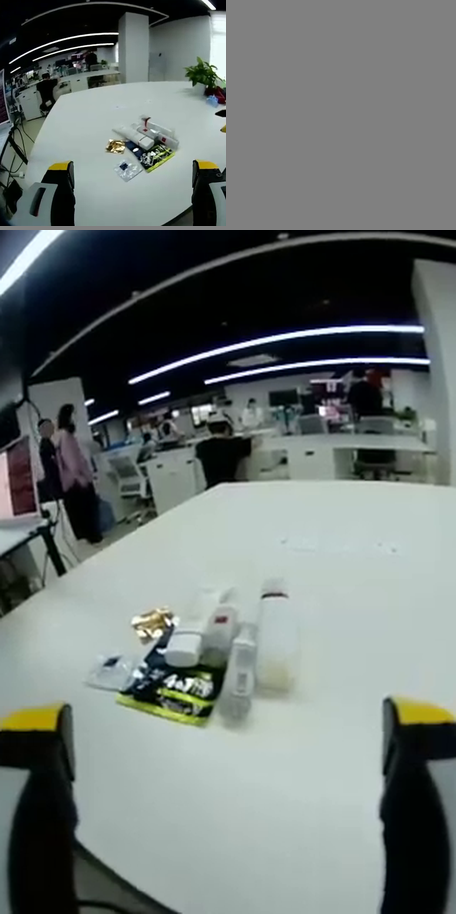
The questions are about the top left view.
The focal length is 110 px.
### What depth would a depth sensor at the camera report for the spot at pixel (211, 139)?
roughly 28.7 cm

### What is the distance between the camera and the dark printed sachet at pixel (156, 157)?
roughly 28.3 cm

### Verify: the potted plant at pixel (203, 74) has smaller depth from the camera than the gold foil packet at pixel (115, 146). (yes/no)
no

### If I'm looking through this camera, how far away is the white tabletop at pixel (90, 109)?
roughly 64.0 cm

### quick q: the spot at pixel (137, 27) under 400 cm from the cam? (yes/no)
yes

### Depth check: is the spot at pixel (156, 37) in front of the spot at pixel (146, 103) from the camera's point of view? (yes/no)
no

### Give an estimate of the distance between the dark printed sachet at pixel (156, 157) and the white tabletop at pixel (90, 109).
roughly 47.2 cm

